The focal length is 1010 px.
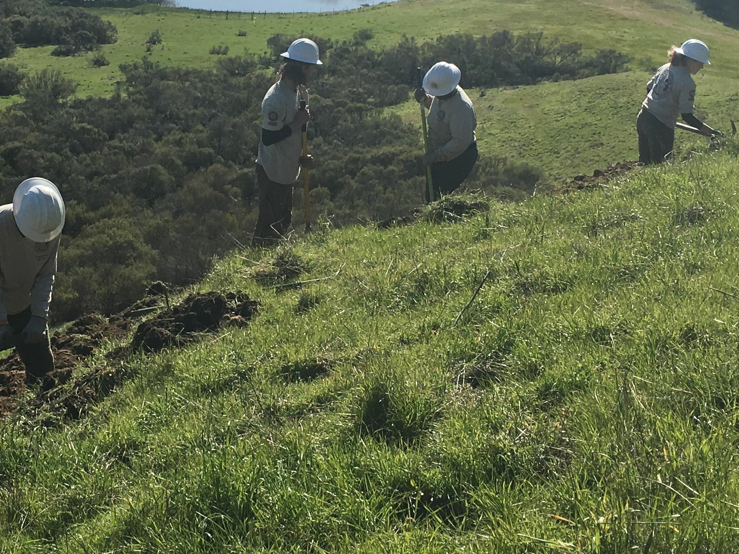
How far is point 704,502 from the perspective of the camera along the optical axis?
3.95 meters

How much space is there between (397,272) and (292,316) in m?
1.09

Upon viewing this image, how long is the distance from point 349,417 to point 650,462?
1.73 meters

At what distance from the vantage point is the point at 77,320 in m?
12.5

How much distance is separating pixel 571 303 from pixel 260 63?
35885mm

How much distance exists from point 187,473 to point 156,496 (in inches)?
8.3

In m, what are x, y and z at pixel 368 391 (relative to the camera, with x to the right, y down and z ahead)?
(-0.03, 0.61, 5.62)

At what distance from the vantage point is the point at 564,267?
810cm

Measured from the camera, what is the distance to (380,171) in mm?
25048

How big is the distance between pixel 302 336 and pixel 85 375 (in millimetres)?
1736

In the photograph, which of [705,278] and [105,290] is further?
[105,290]

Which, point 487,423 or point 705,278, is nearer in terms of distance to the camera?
point 487,423

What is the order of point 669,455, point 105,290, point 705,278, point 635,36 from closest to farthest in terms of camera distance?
point 669,455 → point 705,278 → point 105,290 → point 635,36

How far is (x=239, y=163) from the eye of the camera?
2816 cm

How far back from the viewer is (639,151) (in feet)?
58.7

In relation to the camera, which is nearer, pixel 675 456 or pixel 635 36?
pixel 675 456

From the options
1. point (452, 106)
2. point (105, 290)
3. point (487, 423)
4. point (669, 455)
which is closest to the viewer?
point (669, 455)

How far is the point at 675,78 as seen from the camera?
13434 mm

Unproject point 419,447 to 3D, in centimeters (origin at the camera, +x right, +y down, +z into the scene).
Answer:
(21, 81, 509)

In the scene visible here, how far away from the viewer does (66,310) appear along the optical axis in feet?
53.9

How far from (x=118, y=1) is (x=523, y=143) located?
1696 inches

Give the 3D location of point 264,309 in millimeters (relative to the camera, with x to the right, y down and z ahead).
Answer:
(-933, 276, 8846)

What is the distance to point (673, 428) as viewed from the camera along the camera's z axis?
15.2 feet
